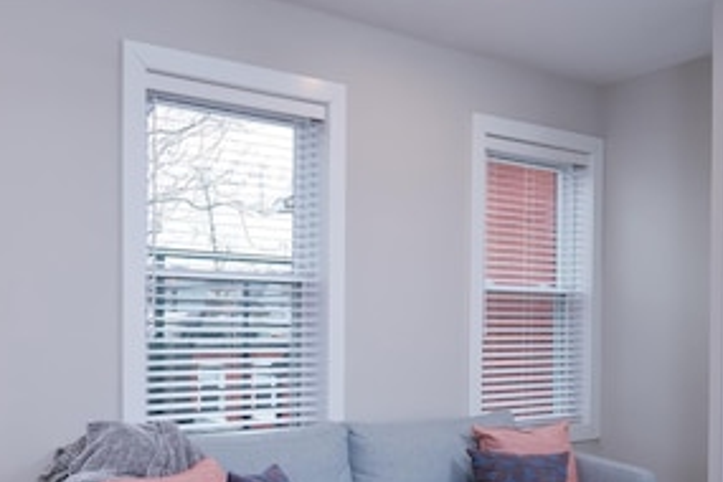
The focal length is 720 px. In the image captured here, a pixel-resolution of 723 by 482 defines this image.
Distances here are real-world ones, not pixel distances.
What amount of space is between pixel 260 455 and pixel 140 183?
1.21 m

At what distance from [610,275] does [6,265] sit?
3547 mm

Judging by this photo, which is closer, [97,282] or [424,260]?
[97,282]

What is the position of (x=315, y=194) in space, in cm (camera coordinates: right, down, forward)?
(-24, -21, 355)

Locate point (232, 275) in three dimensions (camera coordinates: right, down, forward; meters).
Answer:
(-0.60, 0.16, 3.19)

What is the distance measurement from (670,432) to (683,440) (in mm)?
76

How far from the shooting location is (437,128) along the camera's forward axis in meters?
4.01

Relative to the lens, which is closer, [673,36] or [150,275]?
[150,275]

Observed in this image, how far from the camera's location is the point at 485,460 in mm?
3106

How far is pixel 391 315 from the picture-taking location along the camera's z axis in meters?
3.68

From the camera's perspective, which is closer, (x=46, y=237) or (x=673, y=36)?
(x=46, y=237)

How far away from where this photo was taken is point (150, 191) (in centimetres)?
302

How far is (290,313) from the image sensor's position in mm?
3427

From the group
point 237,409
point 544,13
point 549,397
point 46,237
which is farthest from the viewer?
point 549,397

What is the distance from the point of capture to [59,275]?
8.77ft

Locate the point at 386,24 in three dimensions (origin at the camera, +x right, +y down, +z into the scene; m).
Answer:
(0.09, -1.04, 3.78)

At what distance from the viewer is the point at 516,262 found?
14.4ft

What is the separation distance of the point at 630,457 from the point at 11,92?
3.90 metres

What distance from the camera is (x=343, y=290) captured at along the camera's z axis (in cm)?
348

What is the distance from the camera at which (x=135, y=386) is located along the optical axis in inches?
109

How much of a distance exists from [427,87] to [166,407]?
2154 millimetres

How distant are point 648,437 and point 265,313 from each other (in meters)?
2.50

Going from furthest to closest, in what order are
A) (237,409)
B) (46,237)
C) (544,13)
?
(544,13) > (237,409) > (46,237)
